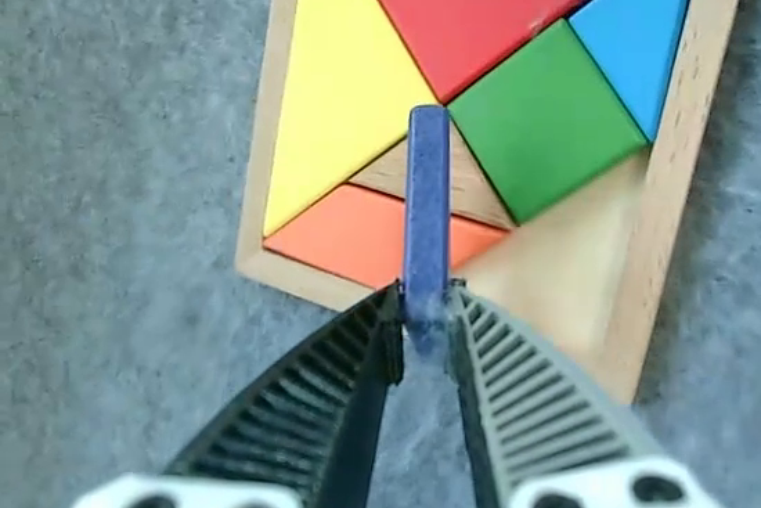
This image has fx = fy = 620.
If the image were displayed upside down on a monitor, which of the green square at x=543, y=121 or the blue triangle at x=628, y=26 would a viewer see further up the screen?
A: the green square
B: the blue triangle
A
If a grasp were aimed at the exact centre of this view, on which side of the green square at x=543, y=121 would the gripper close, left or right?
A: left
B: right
A
